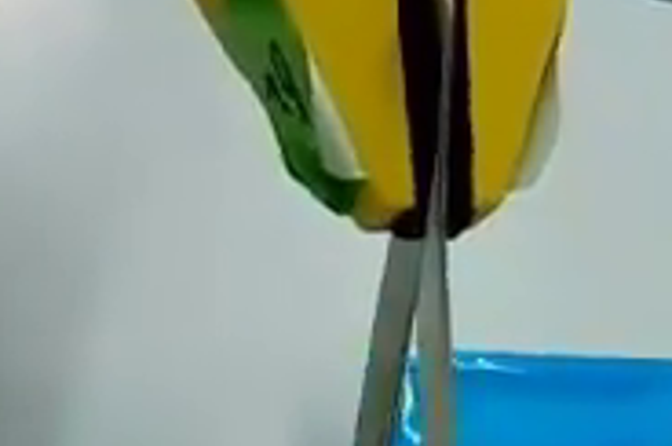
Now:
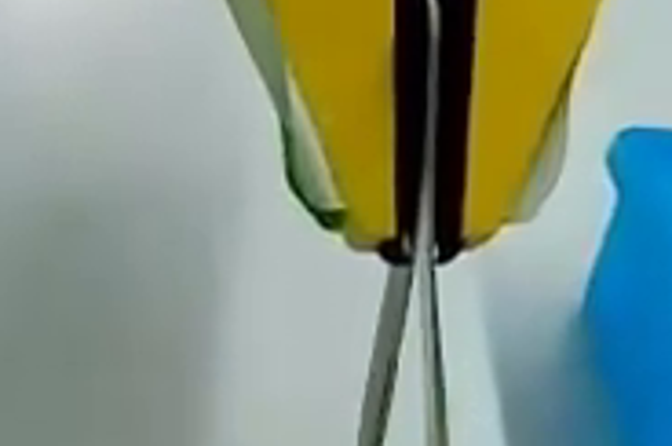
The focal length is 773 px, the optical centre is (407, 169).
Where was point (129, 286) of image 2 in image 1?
[10, 445]
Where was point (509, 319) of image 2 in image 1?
out of view
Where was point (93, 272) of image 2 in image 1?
out of view
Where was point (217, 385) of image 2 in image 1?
out of view
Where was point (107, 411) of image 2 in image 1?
out of view
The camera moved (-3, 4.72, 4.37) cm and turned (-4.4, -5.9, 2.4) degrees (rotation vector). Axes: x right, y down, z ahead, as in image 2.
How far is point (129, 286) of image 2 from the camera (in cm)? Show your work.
Match in image 1: (10, 445)
Lens distortion: too large to triangulate
Depth: about 19.6 cm
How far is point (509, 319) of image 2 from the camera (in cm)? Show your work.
Match in image 1: out of view, so can't triangulate
Depth: about 20.6 cm
